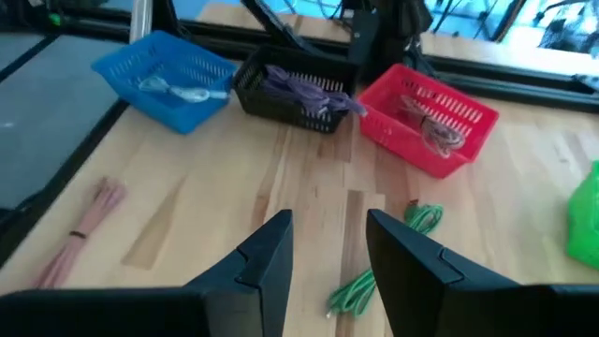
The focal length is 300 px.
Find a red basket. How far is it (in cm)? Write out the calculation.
Position in the image: (389, 125)
Endpoints: (365, 91), (479, 151)
Size in pixels = sqrt((479 - 365)**2 + (151 - 91)**2) = 129 px
Real size ~ 15.2 cm
Depth = focal length * real size / size in pixels = 300 * 15.2 / 129 = 35.3 cm
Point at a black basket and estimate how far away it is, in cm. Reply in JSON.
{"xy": [333, 74], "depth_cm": 45.0}
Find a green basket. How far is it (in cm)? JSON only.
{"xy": [583, 224], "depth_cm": 31.3}
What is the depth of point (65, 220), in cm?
31.6
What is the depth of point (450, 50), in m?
0.552
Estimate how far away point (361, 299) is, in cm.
27.7
